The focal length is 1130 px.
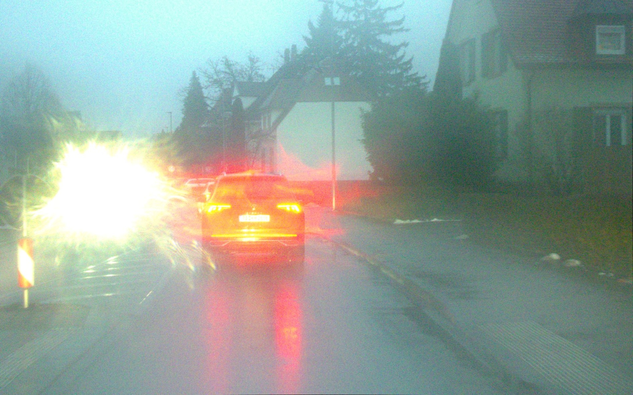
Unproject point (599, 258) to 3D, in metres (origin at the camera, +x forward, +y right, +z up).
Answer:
(16.14, 4.07, -0.93)

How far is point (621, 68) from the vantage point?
36.5m

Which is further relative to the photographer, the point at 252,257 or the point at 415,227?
the point at 415,227

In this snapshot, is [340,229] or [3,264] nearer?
[3,264]

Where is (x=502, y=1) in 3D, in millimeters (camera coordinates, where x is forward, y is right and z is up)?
(39701, 6601, 6711)

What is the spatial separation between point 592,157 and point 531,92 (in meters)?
3.47

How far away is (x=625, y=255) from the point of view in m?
15.1

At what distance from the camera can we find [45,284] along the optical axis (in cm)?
1179

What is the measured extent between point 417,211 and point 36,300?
917 inches

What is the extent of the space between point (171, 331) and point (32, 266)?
5.77 ft

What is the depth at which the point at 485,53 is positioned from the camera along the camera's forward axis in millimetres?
41298

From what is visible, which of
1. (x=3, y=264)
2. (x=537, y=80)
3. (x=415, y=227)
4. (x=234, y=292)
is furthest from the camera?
(x=537, y=80)

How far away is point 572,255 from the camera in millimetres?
17681

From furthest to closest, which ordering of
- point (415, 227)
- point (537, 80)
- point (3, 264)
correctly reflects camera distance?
point (537, 80)
point (415, 227)
point (3, 264)

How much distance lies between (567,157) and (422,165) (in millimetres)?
4456

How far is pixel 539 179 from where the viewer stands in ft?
114

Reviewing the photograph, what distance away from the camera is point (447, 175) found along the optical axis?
1333 inches

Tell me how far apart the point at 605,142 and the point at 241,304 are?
1902 cm

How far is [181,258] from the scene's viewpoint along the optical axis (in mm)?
18637

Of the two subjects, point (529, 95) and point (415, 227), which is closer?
point (415, 227)

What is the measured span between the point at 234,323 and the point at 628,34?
22.9 metres

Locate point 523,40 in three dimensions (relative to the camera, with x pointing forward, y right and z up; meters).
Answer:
(36.93, 6.83, 4.97)

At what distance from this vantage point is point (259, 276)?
61.5 ft
